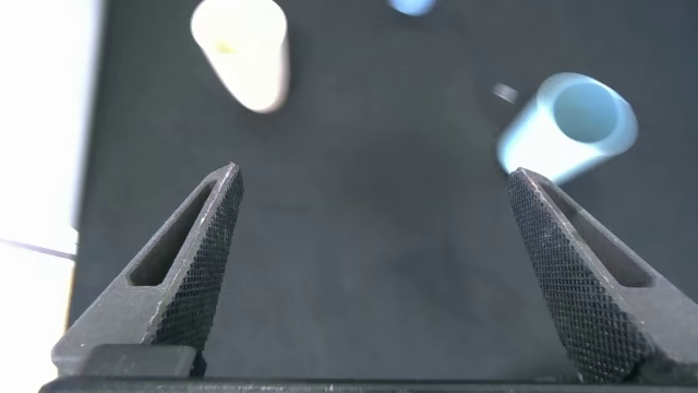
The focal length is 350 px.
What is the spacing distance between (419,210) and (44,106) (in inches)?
16.05

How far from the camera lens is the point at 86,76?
0.420 meters

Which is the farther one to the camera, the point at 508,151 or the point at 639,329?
the point at 508,151

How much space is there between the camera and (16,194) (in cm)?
34.1

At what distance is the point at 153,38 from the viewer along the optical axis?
0.443 meters

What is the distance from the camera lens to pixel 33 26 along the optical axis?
1.188ft

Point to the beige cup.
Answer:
[242,49]

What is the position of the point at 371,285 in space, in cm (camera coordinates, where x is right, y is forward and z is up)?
(2.7, 33.2, -8.5)

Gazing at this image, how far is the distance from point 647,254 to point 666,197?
0.249 ft

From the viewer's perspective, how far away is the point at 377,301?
32.6 cm

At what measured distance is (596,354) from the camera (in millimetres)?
77

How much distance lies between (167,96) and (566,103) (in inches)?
16.82

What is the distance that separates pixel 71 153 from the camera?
380mm

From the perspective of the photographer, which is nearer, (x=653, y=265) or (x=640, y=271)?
(x=640, y=271)

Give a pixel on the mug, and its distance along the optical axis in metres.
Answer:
(573, 124), 0.345 metres

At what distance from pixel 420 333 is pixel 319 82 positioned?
0.295m

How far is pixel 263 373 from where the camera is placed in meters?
0.300

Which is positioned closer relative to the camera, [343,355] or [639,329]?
[639,329]

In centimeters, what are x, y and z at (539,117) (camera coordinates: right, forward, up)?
(16.9, 30.0, 6.7)
